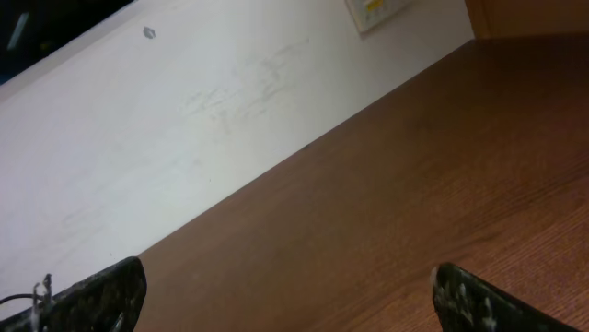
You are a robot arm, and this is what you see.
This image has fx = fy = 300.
In this image, is the point at (225, 17) over 0.25 metres away from the camera?
yep
How far apart, point to point, are the point at (232, 89) and the point at (404, 319)?
roughly 0.474 metres
For this image, determine the depth of the point at (224, 193).
roughly 0.639 metres
Check whether the distance from the camera to the point at (111, 252) exceeds 0.38 metres.
yep
What distance separates the point at (404, 319) from the camera?
roughly 0.249 metres
depth from camera for the point at (297, 204)
roughly 0.478 metres
More than 0.53 metres between the camera and the point at (567, 267)?
nope
